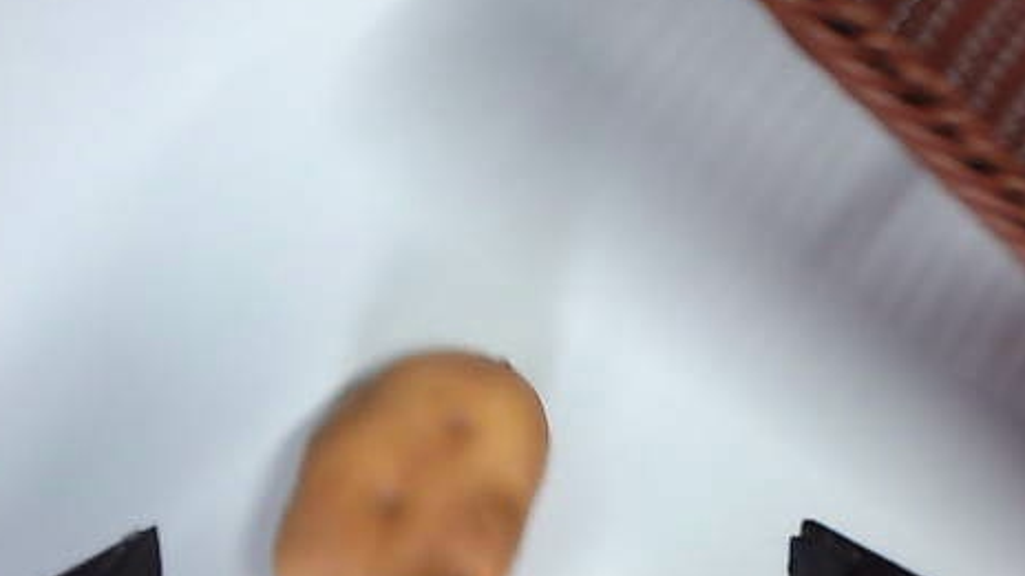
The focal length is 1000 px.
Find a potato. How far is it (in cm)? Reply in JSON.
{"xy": [414, 506], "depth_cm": 25.9}
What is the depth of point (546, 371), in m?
0.34
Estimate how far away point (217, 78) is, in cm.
37.1
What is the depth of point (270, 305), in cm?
34.0
